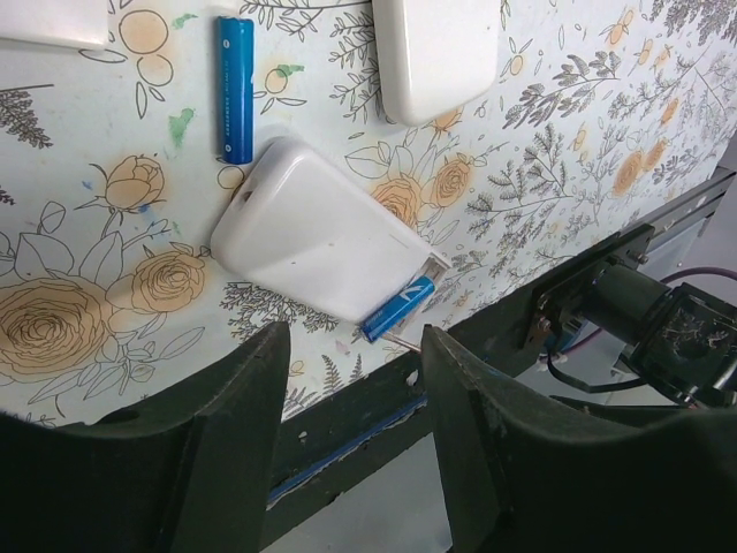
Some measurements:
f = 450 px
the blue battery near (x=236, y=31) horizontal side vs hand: left
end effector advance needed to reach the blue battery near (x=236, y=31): 2.2 inches
